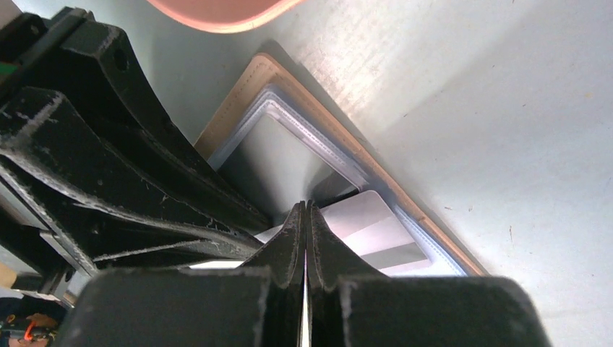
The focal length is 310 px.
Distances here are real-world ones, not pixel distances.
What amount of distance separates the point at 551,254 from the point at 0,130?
190 mm

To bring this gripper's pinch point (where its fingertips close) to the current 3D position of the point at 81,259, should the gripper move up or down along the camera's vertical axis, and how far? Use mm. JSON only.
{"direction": "down", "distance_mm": 18}

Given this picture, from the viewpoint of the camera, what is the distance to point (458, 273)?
148 mm

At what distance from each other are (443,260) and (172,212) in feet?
0.400

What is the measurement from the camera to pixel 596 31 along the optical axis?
0.084 metres

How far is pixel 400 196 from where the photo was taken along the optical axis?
14.0 centimetres

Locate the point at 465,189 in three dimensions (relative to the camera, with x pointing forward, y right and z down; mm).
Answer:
(127, 64, 7)

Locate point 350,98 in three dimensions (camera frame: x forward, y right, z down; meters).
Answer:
(0.125, 0.017, -0.030)

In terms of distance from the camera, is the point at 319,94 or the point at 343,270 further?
the point at 319,94

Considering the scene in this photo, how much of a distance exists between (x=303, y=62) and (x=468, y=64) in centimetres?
6.0

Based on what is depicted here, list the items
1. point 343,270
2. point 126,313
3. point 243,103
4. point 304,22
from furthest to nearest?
point 243,103
point 304,22
point 343,270
point 126,313

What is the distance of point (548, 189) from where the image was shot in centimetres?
11.4

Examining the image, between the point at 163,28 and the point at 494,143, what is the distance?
14.9cm

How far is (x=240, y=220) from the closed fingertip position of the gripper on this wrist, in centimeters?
3.9

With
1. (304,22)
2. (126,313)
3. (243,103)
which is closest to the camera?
(126,313)

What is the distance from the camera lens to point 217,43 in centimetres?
13.5

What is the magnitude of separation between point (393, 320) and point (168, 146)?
12.4 centimetres

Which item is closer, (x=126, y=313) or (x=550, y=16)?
(x=126, y=313)

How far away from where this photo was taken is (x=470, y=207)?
5.17 inches

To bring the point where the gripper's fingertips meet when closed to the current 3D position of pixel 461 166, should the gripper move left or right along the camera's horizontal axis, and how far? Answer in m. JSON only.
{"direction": "right", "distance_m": 0.062}

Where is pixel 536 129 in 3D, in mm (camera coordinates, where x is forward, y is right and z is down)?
(104, 76, -15)

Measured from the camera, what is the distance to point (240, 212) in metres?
0.162

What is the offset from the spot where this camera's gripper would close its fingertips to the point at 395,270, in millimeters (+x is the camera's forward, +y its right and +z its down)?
(12, 47, 34)

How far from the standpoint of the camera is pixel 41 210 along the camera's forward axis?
3.82 inches

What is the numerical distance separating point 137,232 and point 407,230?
0.122 meters

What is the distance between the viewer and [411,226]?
14.0cm

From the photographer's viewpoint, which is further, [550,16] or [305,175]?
[305,175]
